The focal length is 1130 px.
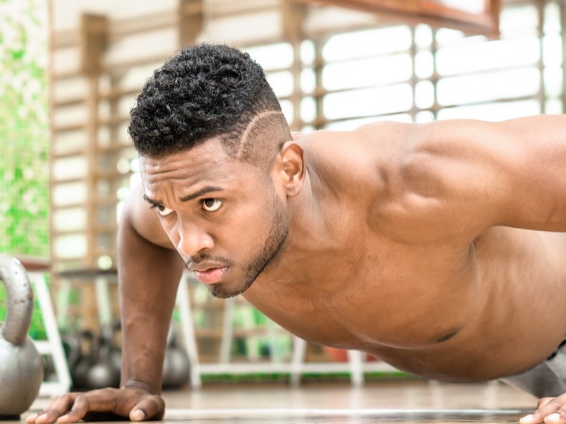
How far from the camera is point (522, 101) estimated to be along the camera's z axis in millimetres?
6904

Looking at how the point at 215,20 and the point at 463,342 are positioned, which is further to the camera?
the point at 215,20

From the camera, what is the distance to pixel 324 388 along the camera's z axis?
200 inches

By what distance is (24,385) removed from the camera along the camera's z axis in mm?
1717

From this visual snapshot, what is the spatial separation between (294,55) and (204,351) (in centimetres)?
202

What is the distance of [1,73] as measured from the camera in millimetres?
4898

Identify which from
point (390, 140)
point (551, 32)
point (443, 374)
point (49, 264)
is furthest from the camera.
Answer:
point (551, 32)

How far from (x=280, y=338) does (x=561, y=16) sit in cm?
266

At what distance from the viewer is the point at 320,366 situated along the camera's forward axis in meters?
5.78

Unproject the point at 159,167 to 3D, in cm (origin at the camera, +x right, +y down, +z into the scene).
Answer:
(-14, -5, 128)

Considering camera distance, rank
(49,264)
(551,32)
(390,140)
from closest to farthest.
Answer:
(390,140), (49,264), (551,32)

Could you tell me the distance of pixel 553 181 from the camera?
1348 millimetres

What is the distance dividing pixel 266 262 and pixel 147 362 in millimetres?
473

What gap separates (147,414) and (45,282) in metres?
3.30

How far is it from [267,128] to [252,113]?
0.03 meters

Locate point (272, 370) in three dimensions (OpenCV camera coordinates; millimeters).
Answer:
(-57, 870, 6194)

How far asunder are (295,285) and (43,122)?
3683 mm

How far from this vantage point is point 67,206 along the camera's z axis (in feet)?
26.3

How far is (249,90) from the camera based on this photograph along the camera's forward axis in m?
1.36

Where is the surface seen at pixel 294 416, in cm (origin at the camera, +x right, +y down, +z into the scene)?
(2, 32, 176)

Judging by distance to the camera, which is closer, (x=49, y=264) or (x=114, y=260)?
(x=49, y=264)

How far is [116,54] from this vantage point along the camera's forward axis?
7913mm

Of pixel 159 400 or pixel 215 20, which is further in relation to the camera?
pixel 215 20
